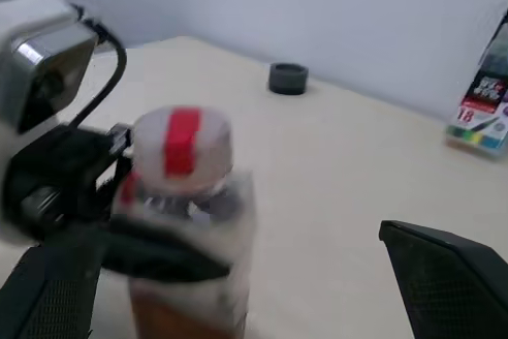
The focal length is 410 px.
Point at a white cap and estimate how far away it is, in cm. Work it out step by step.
Pixel: (183, 143)
Edge pixels: (133, 149), (231, 149)
Size in the image = 231 - 133 = 98 px
True size ~ 3.9 cm
Depth = focal length * true size / size in the image = 410 * 3.9 / 98 = 16.3 cm
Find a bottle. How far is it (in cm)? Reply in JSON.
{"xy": [183, 187], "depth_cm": 16.2}
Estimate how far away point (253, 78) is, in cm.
74.7
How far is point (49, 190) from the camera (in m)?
0.194
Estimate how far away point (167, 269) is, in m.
0.166
